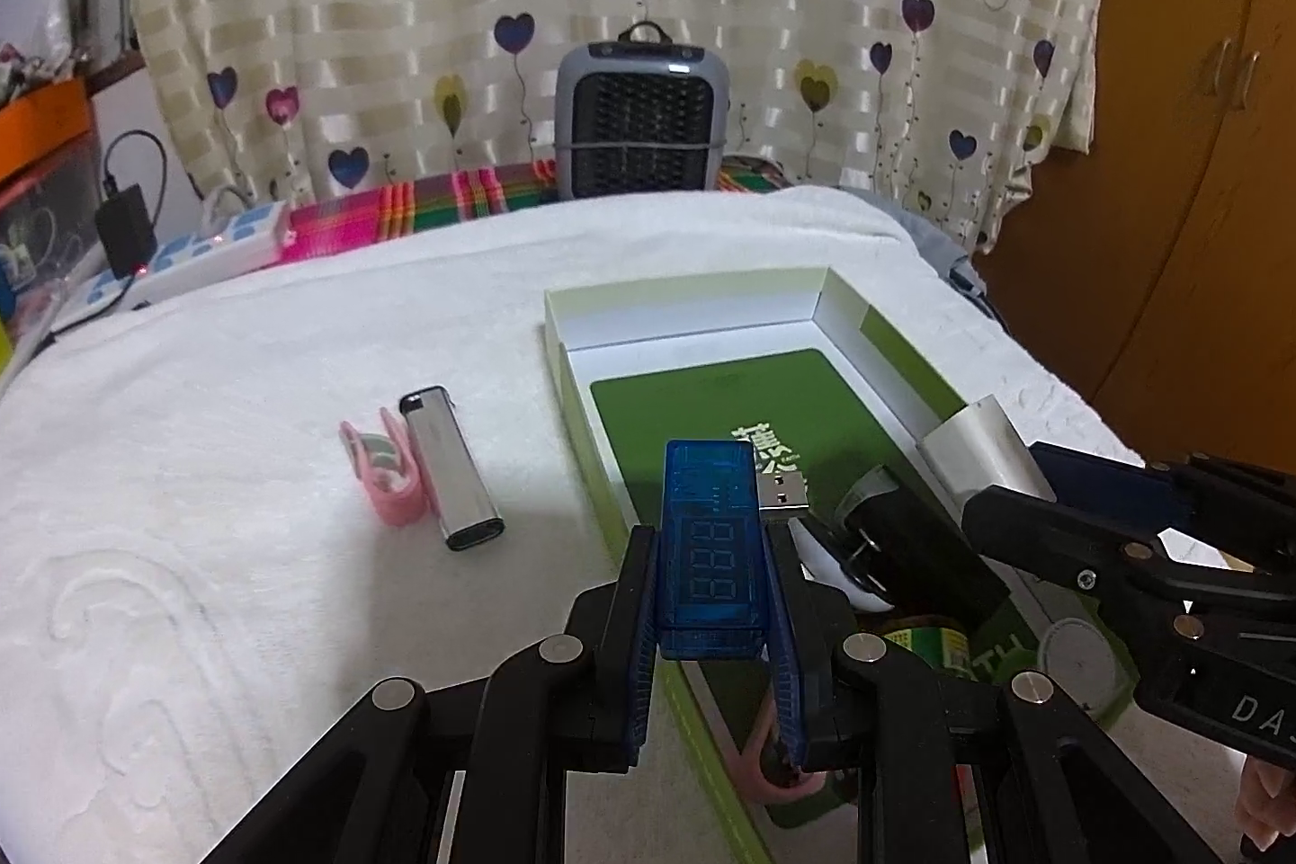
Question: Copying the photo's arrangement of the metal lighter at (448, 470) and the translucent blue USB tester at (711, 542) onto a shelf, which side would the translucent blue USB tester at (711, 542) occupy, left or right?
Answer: Right.

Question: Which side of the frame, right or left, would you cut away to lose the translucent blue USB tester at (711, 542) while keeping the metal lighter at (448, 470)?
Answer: Right.

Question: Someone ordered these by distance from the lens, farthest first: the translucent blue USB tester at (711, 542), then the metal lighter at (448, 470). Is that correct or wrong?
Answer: Wrong.

